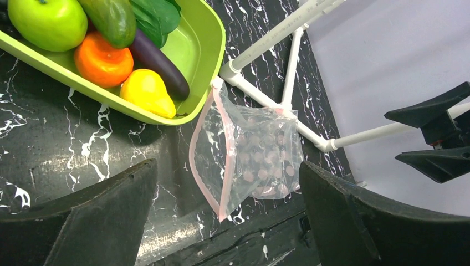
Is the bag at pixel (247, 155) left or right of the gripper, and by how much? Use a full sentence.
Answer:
The side offset from the fingertips to the bag at pixel (247, 155) works out to 3.6 centimetres to the right.
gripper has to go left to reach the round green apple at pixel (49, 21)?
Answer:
Yes
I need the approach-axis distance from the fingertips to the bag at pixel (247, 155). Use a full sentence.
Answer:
In the gripper's forward direction, the gap from the tips to the bag at pixel (247, 155) measures 19.6 centimetres.
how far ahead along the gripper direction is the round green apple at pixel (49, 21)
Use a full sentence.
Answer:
Looking down the gripper's axis, the fingertips are behind the round green apple at pixel (49, 21) by 19.2 centimetres.
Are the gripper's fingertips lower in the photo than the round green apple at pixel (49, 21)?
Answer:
Yes.
